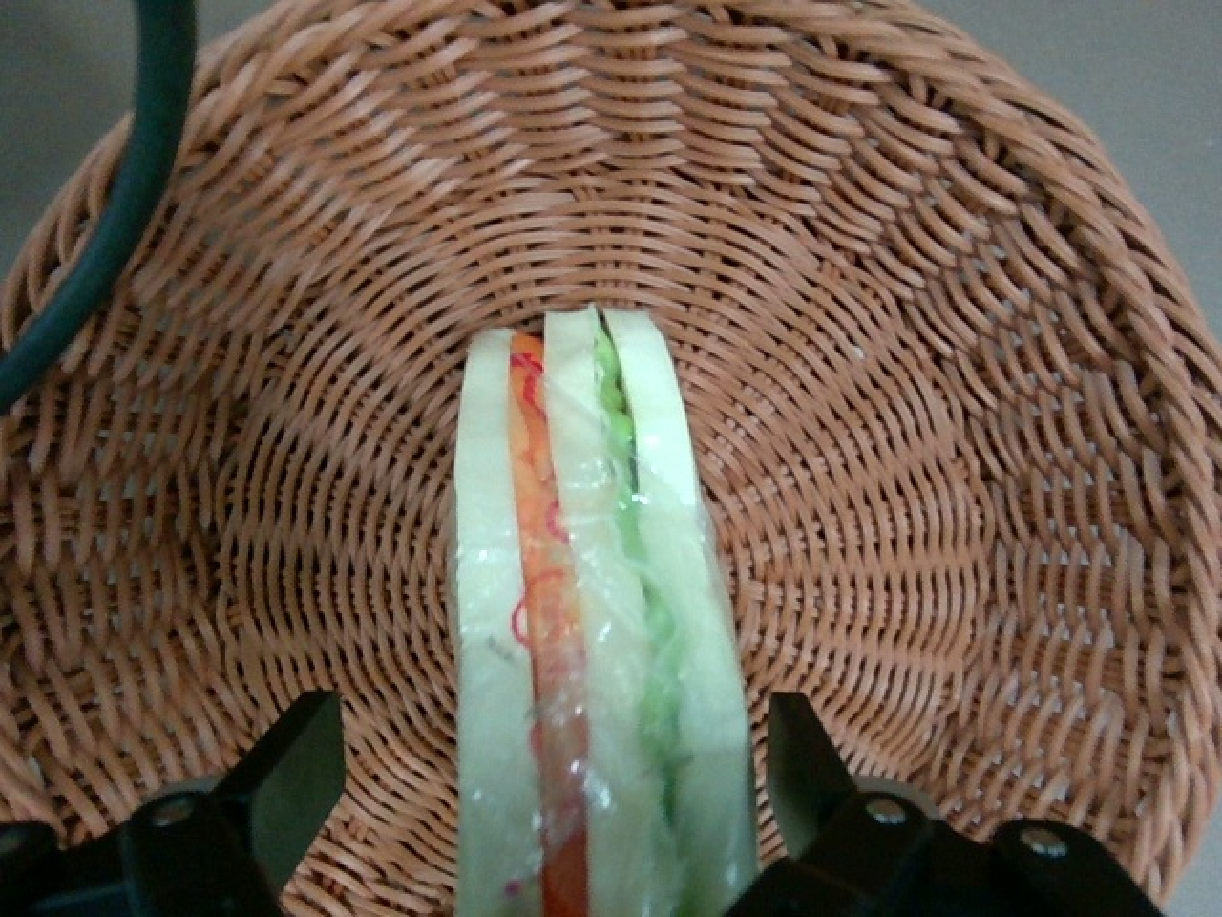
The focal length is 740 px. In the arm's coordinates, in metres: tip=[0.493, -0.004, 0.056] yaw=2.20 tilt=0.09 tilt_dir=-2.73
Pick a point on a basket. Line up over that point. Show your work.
Basket: at (930, 323)
Spot straight below the gripper: (561, 705)
Gap right in the image ≈ 0.099 m
Gap up in the image ≈ 0.086 m
Image right, in the arm's axes = (cos(yaw), sin(yaw)) = (cos(2.20), sin(2.20)) = (-0.589, 0.808)
Image up, in the arm's axes = (-sin(yaw), cos(yaw)) = (-0.808, -0.589)
Move = gap right × image right + gap up × image up = 0.099 × (-0.589, 0.808) + 0.086 × (-0.808, -0.589) = (-0.128, 0.029) m
Goal = tip + move = (0.493, -0.004) + (-0.128, 0.029) = (0.365, 0.025) m
Distance to move = √((-0.128)² + 0.029²) = 0.131 m
Already lined up (within 0.02 m)? 0.131 ≥ 0.02, so no
